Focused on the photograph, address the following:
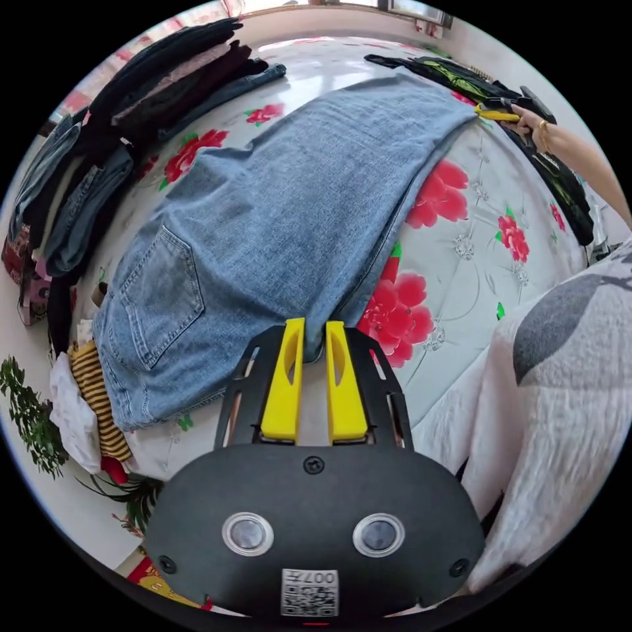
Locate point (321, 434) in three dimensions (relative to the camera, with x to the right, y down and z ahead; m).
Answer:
(0.004, 0.140, 0.202)

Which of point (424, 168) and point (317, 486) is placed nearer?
point (317, 486)

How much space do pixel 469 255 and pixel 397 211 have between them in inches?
4.59

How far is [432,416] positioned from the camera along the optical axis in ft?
0.623

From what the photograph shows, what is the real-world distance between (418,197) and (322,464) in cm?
29.1

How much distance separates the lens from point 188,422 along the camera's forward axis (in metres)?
0.228

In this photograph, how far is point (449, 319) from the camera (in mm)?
193

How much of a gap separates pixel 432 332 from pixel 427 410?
9.9 centimetres

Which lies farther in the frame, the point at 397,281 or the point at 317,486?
the point at 397,281

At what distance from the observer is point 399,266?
20.0 centimetres

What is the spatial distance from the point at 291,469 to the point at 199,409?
257 millimetres

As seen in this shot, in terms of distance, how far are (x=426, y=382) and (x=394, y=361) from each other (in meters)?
0.051

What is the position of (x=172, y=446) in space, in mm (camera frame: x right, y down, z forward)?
(-279, 240, 236)

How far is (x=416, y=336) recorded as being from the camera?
19.7 cm

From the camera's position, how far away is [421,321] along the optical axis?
19.7cm

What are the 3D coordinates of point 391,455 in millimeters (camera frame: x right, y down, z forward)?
(24, 44, 48)

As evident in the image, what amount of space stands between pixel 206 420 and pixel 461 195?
51.0cm

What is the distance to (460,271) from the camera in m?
0.192

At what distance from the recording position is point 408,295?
0.653 feet

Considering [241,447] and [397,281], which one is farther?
[397,281]

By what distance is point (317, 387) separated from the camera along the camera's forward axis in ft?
0.670
